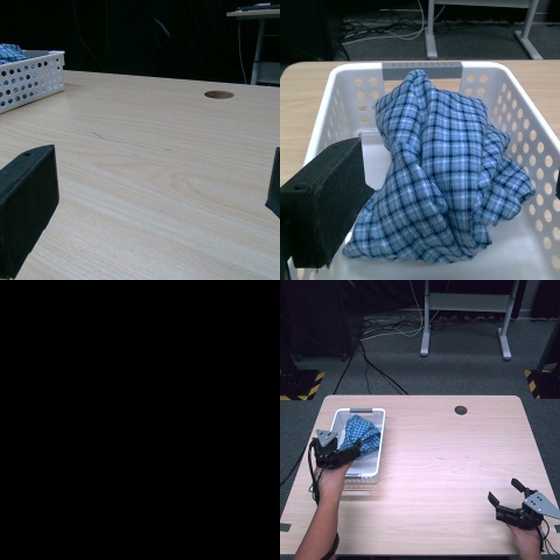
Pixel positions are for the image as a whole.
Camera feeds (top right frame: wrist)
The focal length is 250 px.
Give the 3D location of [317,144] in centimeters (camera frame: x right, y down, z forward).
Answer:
(-6.7, 0.3, 17.2)

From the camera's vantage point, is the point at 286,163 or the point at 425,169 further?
the point at 286,163

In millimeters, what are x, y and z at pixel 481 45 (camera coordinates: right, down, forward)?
(462, -714, 1862)

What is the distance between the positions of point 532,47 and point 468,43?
46.8cm

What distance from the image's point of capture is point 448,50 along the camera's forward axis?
1.771m

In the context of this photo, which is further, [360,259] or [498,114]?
[498,114]

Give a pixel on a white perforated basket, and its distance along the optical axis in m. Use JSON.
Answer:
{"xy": [338, 99], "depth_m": 0.235}

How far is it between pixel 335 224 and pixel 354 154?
0.024 metres

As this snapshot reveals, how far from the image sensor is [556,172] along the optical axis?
0.173 metres

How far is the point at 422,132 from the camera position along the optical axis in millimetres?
167

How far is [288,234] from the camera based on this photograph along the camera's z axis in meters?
0.065

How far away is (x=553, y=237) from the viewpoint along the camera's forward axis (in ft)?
0.577

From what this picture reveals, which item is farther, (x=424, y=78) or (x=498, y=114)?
(x=498, y=114)

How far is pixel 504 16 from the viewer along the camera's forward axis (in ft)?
6.953

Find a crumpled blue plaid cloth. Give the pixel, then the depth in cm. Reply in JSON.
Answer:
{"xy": [443, 169], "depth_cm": 14.6}

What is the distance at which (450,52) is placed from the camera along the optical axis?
1.762 meters

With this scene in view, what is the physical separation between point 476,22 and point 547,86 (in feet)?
6.698

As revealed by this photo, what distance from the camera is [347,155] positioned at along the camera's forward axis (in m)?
0.083

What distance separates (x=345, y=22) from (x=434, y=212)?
2199mm
